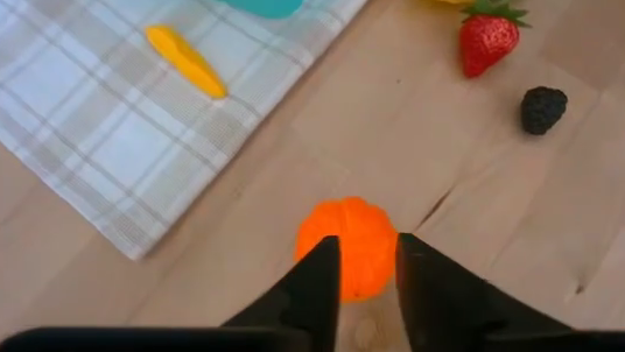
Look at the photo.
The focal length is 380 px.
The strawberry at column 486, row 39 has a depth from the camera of 21.2 cm.
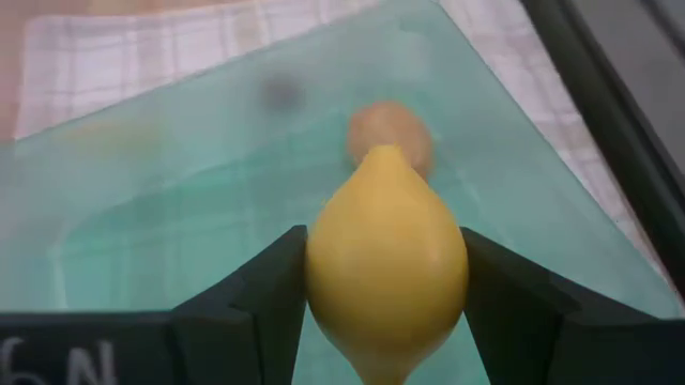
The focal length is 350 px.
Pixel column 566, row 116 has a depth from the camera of 23.4 cm.
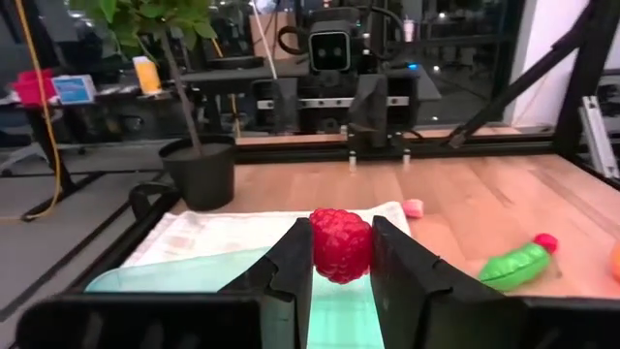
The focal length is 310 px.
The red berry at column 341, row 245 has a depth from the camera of 9.6 cm.
